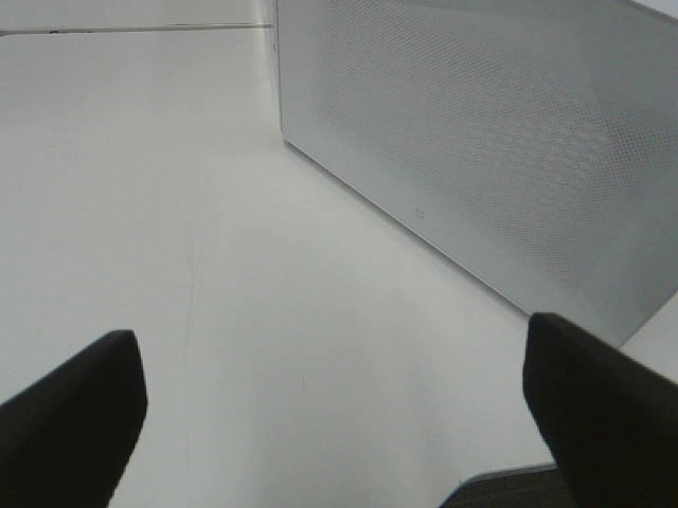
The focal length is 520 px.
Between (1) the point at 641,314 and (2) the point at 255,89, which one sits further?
(2) the point at 255,89

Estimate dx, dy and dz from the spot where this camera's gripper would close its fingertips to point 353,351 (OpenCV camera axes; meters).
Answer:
(0.012, 0.060, 0.275)

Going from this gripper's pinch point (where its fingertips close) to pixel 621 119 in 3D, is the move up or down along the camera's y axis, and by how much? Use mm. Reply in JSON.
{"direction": "up", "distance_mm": 90}

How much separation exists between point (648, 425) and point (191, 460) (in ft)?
1.05

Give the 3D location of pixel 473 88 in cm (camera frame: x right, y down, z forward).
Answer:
(8.6, -9.0, 33.1)

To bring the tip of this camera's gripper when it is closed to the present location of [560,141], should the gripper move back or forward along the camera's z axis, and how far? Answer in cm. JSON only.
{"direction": "forward", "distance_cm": 18.6}

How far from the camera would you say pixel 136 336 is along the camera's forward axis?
1.296ft

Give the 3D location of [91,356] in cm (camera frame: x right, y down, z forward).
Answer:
(-4.8, 2.4, 10.2)

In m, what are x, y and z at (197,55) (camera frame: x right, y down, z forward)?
(-0.170, -0.214, 0.640)

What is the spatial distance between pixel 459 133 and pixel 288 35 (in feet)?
0.56

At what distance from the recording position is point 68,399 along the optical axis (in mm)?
90

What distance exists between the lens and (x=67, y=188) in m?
0.49

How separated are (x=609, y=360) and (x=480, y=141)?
27.3 centimetres

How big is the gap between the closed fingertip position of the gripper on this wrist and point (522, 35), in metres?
0.24

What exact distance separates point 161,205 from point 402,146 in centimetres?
22.7

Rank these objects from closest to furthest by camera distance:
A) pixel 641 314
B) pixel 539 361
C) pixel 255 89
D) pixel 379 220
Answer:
pixel 539 361 < pixel 641 314 < pixel 379 220 < pixel 255 89

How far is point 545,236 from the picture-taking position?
355mm

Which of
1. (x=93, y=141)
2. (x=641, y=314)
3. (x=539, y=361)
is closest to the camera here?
(x=539, y=361)

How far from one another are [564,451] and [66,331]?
0.38 metres

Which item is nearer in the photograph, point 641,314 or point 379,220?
point 641,314

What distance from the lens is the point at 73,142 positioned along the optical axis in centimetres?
53.0

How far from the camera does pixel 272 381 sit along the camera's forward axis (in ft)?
1.24

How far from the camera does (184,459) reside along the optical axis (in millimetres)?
341

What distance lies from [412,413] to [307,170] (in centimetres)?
25.6

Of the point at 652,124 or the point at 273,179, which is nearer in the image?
the point at 652,124

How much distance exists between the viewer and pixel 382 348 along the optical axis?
1.310 ft

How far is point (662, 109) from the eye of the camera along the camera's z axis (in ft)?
0.84
